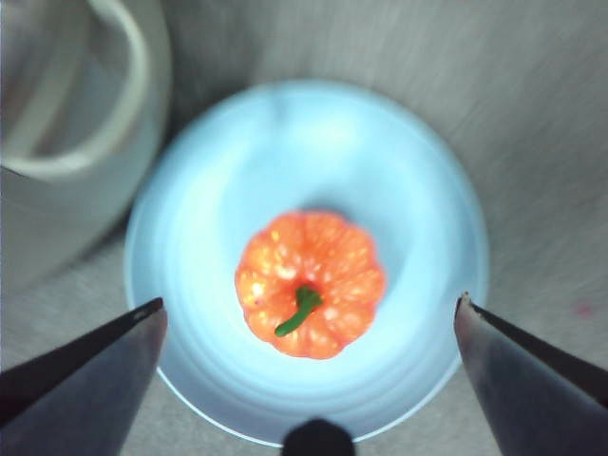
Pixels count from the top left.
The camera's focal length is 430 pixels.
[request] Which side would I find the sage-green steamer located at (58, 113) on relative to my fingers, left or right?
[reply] left
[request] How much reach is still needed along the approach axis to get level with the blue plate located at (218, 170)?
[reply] about 14.4 centimeters
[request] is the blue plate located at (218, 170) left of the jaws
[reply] yes
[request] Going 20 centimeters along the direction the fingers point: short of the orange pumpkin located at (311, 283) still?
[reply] no
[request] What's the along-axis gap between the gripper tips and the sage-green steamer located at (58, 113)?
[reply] about 4.7 centimeters
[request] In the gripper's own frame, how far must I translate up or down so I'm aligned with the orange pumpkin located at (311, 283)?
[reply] down 2.8 centimeters
